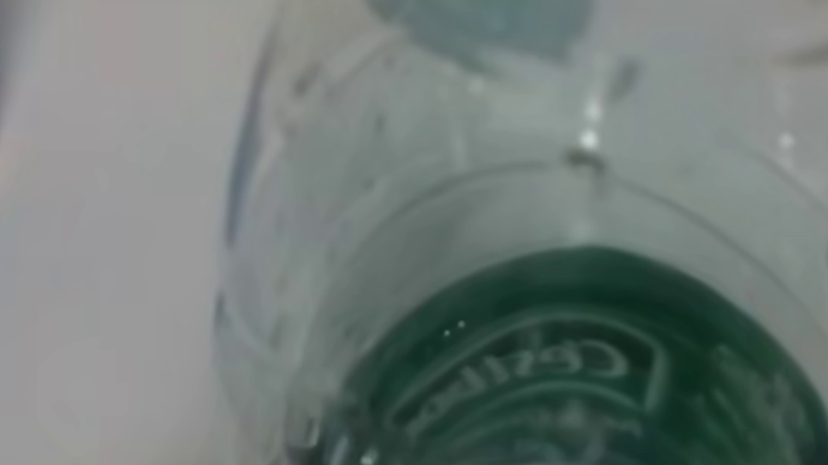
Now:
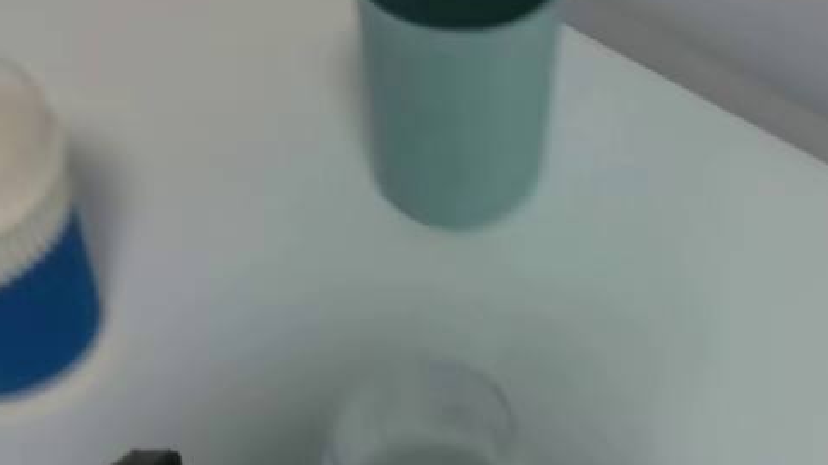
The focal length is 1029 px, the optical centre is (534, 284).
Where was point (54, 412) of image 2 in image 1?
out of view
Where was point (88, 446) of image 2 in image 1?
out of view
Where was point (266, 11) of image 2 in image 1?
out of view
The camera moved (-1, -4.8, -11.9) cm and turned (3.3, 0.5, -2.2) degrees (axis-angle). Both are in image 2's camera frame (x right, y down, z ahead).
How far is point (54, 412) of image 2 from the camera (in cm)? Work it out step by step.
Match in image 1: out of view, so can't triangulate
Depth ≈ 39.0 cm
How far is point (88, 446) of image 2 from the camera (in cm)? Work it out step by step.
Match in image 1: out of view, so can't triangulate
Depth ≈ 38.0 cm
